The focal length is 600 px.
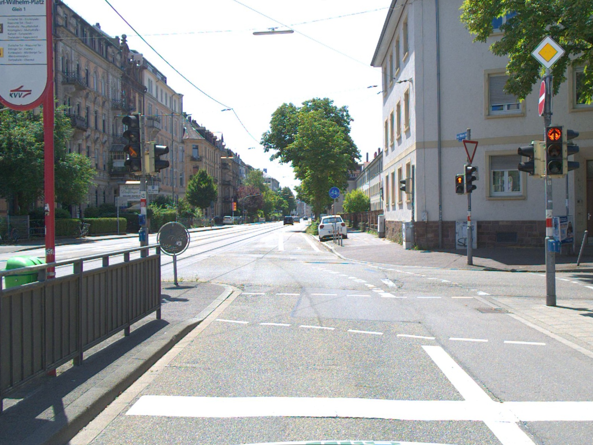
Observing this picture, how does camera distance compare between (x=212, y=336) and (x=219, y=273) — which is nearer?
(x=212, y=336)

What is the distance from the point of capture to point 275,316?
9.19 m

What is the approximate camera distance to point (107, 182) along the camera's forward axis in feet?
209

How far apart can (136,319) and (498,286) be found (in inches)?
336

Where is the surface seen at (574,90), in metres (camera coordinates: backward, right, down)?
(-21.63, 10.25, -4.64)

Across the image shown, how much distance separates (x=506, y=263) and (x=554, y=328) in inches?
413

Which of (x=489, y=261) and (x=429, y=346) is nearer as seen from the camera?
(x=429, y=346)

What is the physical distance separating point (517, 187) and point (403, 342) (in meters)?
17.0

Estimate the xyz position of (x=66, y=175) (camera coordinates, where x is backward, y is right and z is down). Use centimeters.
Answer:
(-3904, -1475, -288)

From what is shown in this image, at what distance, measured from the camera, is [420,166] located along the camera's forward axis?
23874 mm

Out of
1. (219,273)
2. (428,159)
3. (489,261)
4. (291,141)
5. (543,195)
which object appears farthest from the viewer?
(291,141)

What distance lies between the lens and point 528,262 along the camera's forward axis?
18543mm

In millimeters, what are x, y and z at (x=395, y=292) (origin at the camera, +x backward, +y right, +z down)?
(-12491, 2083, 1398)

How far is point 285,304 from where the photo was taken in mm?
10602

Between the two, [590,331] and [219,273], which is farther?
[219,273]

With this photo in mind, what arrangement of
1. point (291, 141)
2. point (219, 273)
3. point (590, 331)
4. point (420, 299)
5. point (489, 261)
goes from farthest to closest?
point (291, 141)
point (489, 261)
point (219, 273)
point (420, 299)
point (590, 331)

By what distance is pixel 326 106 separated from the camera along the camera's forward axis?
64552 millimetres

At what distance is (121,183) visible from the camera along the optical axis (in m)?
57.5

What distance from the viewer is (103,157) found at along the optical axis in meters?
62.6

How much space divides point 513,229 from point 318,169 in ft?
99.5

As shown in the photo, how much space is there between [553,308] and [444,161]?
46.2ft

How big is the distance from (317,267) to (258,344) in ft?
36.0

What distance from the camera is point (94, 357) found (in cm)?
604
